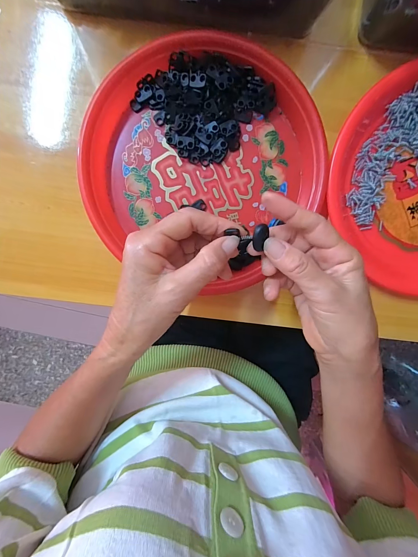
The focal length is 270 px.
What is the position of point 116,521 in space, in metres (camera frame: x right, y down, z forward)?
(-0.056, 0.146, 0.163)

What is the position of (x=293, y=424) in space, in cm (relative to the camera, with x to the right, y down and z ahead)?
(12.1, 20.8, 38.1)

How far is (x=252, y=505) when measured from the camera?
0.205 m

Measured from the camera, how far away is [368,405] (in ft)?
0.763

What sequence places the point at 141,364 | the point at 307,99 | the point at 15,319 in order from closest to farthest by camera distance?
1. the point at 307,99
2. the point at 141,364
3. the point at 15,319

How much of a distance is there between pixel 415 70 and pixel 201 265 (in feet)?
0.939

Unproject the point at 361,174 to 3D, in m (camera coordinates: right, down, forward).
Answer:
(0.163, -0.112, 0.282)

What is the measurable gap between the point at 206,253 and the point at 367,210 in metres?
0.208

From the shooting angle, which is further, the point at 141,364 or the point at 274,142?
the point at 141,364

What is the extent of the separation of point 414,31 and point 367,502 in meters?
0.450

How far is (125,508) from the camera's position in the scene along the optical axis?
0.168 m

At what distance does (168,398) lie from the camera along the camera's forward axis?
316mm

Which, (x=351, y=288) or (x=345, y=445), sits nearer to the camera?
(x=351, y=288)

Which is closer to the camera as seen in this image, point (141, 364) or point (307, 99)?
point (307, 99)

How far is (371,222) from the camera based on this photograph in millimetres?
291

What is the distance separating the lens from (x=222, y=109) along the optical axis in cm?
26.4

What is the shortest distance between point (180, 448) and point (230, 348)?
19.6 cm

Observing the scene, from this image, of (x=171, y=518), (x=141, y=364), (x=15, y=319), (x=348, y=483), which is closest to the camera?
(x=171, y=518)

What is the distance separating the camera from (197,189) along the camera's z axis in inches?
11.26

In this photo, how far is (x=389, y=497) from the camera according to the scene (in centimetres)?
27.2

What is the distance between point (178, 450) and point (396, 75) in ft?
1.308

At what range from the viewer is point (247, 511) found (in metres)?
0.199

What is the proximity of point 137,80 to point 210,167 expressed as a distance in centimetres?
10.7
